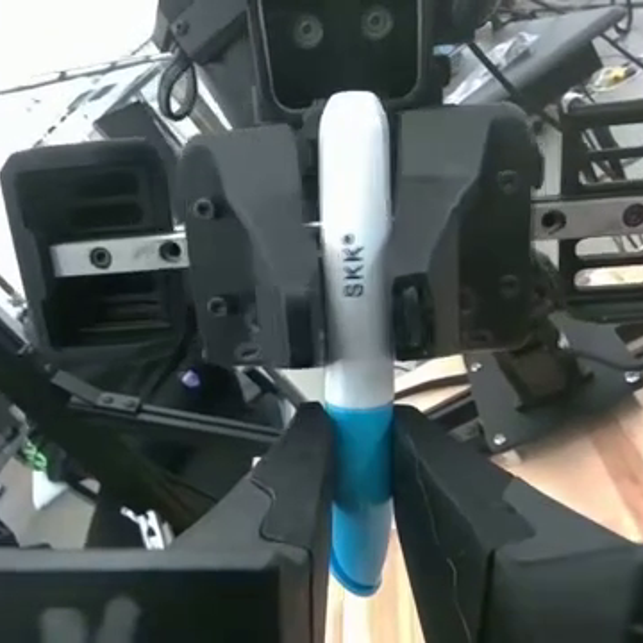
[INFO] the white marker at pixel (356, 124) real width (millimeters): 11
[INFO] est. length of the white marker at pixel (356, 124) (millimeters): 87
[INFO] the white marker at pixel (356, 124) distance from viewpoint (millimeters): 95
